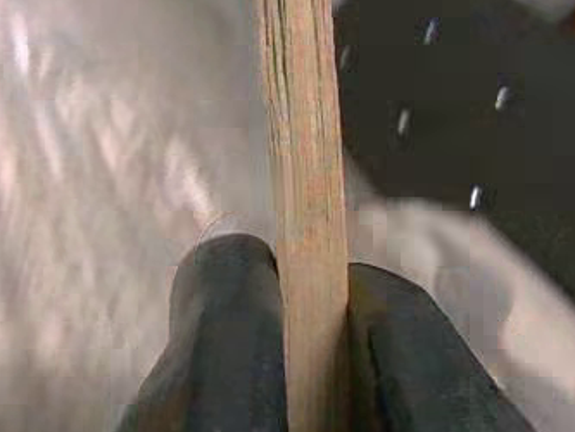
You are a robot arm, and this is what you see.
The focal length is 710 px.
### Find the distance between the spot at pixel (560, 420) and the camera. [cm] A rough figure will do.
96 cm

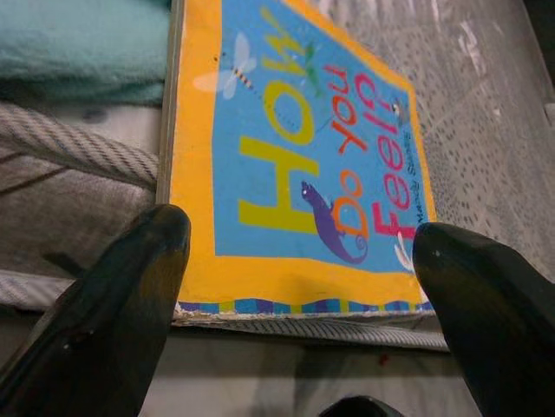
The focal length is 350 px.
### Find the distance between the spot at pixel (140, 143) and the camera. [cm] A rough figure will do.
14 cm

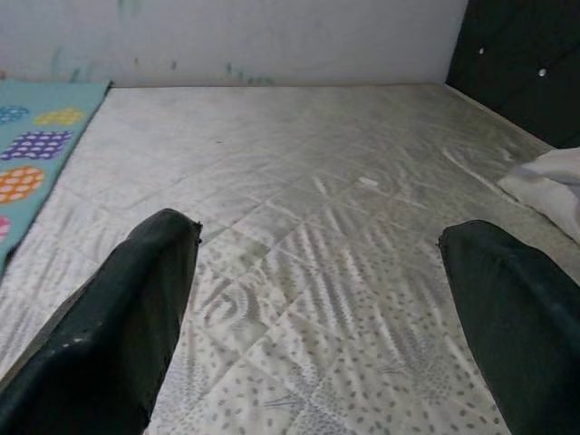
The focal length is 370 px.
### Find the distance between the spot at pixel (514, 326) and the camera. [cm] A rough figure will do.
7 cm

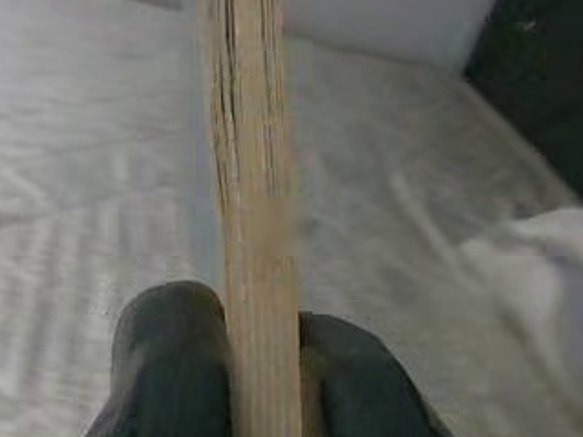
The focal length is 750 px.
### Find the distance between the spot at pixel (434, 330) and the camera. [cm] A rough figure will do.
75 cm

